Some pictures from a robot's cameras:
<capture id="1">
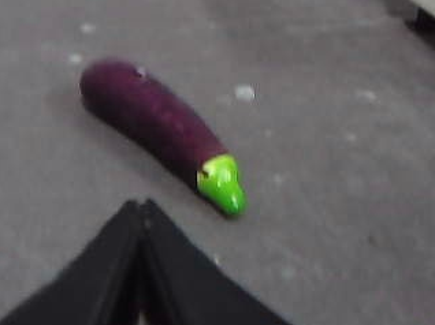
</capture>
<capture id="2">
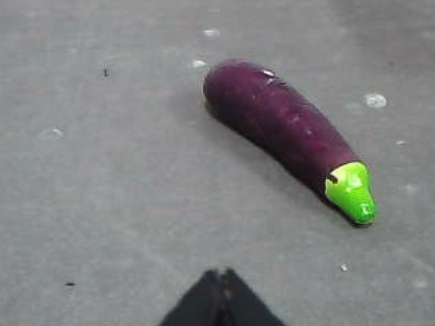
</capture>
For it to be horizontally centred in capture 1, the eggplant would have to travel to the right.
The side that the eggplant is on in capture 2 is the right.
